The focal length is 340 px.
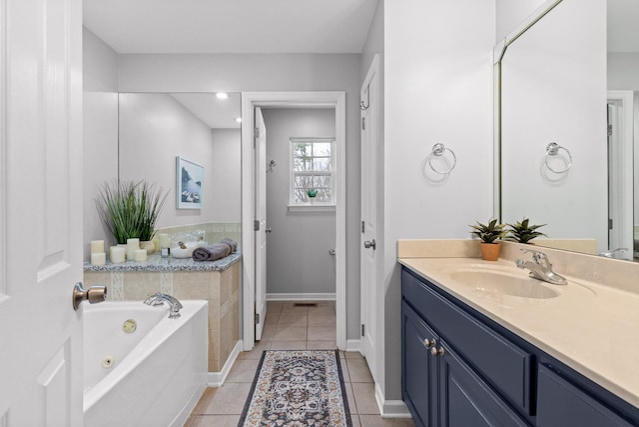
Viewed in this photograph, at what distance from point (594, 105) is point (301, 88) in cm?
196

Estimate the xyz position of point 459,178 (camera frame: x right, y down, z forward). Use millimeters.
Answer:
(776, -193, 1884)

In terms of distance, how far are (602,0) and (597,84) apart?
305mm

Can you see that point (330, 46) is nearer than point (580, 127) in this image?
No

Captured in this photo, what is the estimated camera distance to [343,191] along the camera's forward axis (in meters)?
2.71

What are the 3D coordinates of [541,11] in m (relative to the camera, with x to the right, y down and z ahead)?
(1.01, -0.92, 1.55)

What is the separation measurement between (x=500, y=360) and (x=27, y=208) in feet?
3.77

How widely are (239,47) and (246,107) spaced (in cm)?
44

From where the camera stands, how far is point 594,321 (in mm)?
847

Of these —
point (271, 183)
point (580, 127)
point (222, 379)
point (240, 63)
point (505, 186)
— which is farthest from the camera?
point (271, 183)

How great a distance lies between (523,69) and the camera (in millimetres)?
1674

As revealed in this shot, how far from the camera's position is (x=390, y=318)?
188 cm

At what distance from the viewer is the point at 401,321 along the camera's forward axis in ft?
6.09

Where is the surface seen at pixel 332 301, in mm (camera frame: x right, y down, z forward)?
(161, 1048, 4062)

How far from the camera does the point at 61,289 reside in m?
0.79

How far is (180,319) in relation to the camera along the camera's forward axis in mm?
1938

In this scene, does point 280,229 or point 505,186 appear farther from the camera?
point 280,229

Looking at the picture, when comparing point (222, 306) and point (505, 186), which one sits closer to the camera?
point (505, 186)

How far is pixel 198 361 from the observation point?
6.76ft

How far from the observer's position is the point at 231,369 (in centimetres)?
244

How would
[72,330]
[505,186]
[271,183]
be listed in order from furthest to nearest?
[271,183]
[505,186]
[72,330]

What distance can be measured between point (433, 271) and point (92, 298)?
1251 mm

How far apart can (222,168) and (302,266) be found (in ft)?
5.85
